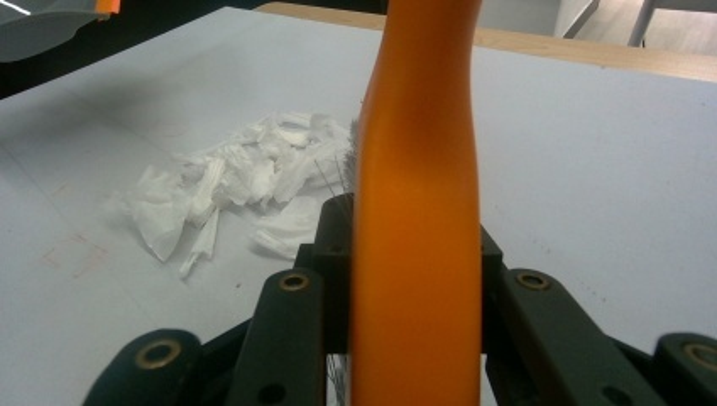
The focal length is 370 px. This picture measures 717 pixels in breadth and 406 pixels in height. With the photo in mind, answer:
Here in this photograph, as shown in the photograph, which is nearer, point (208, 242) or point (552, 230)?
point (552, 230)

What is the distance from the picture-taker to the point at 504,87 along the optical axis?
13.12 inches

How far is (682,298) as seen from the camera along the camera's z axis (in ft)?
0.58

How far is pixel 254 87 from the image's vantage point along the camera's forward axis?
398 mm

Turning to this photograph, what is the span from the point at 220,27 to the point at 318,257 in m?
0.58

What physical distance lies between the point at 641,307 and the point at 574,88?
210 millimetres

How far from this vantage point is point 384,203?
74mm

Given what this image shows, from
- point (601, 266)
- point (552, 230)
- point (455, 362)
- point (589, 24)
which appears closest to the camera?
point (455, 362)

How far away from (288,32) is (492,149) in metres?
0.36

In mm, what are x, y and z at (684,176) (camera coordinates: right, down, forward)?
(206, -16, 231)

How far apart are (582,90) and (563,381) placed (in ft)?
1.09

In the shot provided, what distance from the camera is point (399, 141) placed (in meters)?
0.08

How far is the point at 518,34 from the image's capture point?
45.2cm

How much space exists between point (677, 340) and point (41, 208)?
0.39m

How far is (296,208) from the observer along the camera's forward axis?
0.819 feet

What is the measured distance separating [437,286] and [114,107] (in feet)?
1.51

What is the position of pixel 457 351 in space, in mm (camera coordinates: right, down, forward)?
(18, 27, 66)

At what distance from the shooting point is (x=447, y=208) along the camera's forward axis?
0.239ft

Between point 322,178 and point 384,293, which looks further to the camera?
point 322,178

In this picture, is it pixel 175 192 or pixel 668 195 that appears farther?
pixel 175 192

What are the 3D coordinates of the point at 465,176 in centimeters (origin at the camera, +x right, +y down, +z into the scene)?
(2.2, -0.5, 7.5)

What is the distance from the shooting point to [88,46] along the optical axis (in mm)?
537

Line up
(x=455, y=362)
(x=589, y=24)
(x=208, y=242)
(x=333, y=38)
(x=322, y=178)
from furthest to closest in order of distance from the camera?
1. (x=589, y=24)
2. (x=333, y=38)
3. (x=322, y=178)
4. (x=208, y=242)
5. (x=455, y=362)
